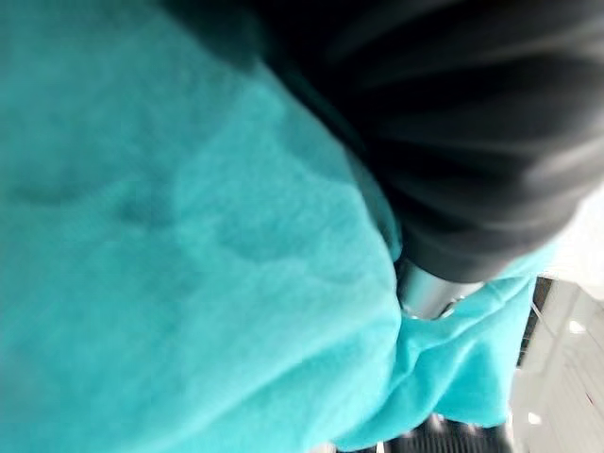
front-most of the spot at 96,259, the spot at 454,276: The spot at 96,259.
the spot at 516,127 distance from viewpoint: 2.1 in.
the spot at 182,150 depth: 2.4 in.
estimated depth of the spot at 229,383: 2.9 in.
